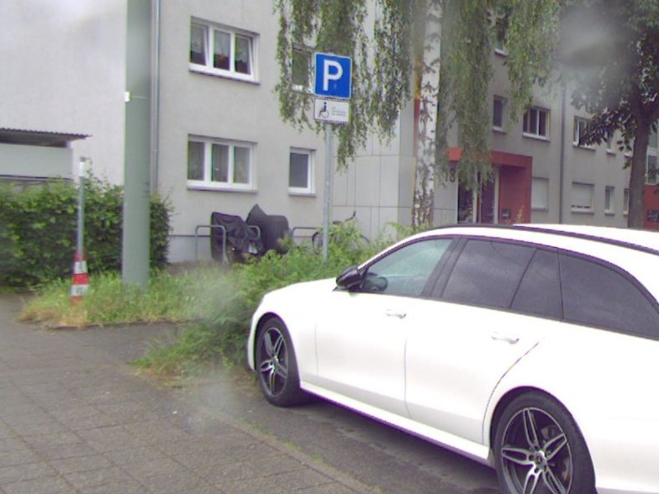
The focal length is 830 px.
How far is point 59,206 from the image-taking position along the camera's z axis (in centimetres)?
1378

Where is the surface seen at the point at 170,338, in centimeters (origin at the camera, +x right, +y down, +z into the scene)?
(-142, 81, 811)

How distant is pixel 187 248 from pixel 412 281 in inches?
607

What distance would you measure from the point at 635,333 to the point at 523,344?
664mm

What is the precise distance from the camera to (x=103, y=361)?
7988mm

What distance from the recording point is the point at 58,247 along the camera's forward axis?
13807 mm

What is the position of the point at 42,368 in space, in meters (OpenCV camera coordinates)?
(-2.39, 0.99, 7.70)

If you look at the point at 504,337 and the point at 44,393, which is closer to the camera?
the point at 504,337

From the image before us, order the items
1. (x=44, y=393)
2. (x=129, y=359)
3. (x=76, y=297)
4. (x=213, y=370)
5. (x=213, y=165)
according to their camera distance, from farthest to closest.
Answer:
(x=213, y=165) > (x=76, y=297) > (x=129, y=359) > (x=213, y=370) > (x=44, y=393)

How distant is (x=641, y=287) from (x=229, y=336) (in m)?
4.48

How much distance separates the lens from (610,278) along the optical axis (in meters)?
4.08

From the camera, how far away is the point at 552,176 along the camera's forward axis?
3199 centimetres

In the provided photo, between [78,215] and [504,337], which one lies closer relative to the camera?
[504,337]

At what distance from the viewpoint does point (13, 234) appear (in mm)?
13320

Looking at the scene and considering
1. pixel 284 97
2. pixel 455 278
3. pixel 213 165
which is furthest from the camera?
pixel 213 165

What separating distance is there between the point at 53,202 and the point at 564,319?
1100 cm

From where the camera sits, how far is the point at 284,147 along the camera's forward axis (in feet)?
72.7

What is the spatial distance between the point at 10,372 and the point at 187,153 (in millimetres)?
13145

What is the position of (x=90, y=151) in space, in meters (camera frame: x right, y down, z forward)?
(-5.38, -2.14, 20.66)

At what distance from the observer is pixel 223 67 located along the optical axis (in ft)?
76.8

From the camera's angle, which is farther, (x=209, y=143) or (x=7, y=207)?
(x=209, y=143)

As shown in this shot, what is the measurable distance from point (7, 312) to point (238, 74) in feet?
37.6

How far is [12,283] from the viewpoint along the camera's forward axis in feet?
44.6
